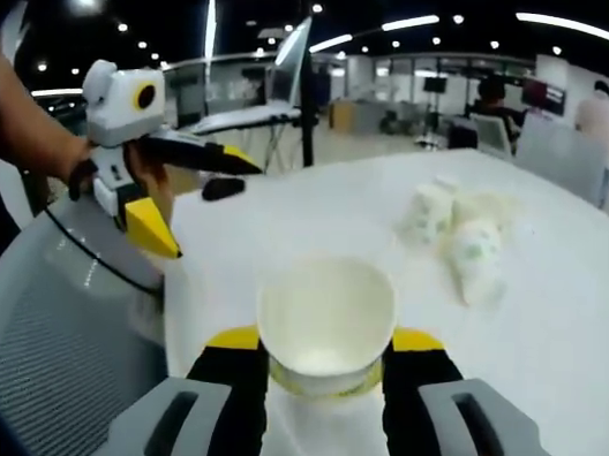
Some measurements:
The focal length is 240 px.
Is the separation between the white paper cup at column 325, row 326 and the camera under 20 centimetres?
yes
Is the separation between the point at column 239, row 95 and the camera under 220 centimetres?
no
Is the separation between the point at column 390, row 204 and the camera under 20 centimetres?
no
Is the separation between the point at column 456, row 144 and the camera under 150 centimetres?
no
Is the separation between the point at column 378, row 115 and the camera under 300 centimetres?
no
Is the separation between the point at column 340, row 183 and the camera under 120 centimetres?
yes
